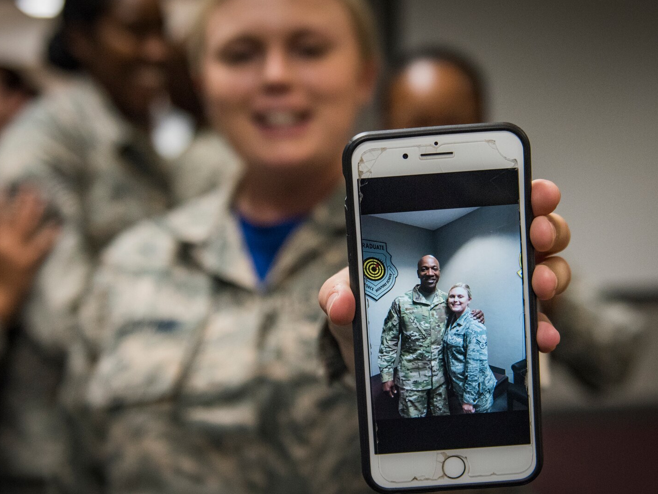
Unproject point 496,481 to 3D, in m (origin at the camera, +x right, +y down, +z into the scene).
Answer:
(0.09, 0.12, 0.37)

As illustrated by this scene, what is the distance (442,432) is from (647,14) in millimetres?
2626

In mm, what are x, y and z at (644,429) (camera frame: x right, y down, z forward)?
(1267, 732, 2821)

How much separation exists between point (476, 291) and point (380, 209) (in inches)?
2.7

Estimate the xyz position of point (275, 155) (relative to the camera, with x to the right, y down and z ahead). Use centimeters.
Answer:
(-5, -8, 63)

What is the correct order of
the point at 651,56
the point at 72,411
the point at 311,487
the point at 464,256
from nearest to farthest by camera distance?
the point at 464,256 → the point at 311,487 → the point at 72,411 → the point at 651,56

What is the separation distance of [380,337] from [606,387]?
56cm

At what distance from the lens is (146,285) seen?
2.40 ft

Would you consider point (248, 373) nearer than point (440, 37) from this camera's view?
Yes

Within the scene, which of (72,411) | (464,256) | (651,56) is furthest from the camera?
(651,56)

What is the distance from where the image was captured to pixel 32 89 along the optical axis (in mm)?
1989

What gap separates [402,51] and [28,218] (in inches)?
72.2

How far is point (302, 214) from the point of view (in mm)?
704

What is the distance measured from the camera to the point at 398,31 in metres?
2.71

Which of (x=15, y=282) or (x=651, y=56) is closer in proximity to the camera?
(x=15, y=282)

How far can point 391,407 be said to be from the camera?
0.37 meters

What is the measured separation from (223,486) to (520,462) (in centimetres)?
36

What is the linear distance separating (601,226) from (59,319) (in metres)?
2.30

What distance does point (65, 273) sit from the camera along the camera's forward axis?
3.26 feet

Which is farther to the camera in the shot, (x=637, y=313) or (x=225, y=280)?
(x=637, y=313)

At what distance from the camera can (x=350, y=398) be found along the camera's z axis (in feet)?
1.71

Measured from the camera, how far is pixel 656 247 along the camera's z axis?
9.09ft

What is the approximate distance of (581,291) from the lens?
82 centimetres
